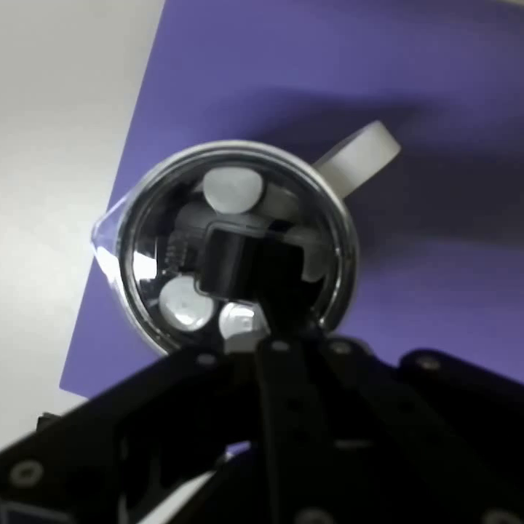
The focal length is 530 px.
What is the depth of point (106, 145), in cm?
28.8
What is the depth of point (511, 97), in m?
0.248
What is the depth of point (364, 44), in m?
0.254
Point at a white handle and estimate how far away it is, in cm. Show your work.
Position in the image: (360, 156)
Edge pixels: (343, 139), (372, 176)
Span in pixels = √((372 - 343)² + (176 - 139)²) = 47 px
Actual span ≈ 1.8 cm
Distance = focal length · actual span / span in pixels = 530 · 1.8 / 47 = 20.3 cm
